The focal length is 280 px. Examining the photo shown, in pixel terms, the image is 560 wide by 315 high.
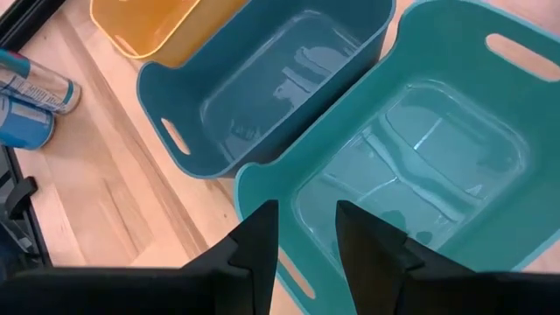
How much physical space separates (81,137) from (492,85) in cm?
46.1

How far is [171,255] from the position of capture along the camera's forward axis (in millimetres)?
291

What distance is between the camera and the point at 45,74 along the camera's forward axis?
0.362 m

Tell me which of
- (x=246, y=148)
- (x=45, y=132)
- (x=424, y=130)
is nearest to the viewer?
(x=424, y=130)

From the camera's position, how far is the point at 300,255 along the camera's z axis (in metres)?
0.212

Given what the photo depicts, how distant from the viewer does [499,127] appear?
0.218 meters

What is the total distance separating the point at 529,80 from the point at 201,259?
0.226m

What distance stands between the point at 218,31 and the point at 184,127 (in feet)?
0.327

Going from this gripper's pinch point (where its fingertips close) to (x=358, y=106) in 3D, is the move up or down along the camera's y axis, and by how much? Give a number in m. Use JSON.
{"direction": "up", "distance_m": 0.063}

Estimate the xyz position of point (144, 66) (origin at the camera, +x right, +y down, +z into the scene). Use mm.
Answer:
(-124, -85, 257)

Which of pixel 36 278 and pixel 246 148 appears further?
pixel 246 148

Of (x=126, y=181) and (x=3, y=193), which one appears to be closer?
(x=126, y=181)

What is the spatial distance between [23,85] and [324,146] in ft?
1.228

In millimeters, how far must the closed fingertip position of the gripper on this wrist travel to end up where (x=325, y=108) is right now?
127

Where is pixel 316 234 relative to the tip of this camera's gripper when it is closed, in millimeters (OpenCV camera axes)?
(20, 46, 135)

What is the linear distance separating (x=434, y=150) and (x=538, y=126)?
0.222ft

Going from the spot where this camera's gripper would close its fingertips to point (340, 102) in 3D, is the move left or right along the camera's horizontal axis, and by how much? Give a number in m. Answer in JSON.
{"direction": "right", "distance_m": 0.035}

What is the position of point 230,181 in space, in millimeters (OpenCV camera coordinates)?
(-51, 22, 289)

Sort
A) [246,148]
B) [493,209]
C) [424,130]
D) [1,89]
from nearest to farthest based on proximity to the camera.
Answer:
1. [493,209]
2. [424,130]
3. [246,148]
4. [1,89]

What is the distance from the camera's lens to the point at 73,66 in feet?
1.412

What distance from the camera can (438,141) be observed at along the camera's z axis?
0.757 ft

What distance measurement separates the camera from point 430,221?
21.9 cm

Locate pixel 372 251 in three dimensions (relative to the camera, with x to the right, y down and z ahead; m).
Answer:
(0.023, 0.024, 0.073)

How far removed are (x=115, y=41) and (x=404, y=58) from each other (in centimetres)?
28.5

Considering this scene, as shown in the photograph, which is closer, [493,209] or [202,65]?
[493,209]

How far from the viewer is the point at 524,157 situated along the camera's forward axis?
208mm

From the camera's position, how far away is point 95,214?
13.36 inches
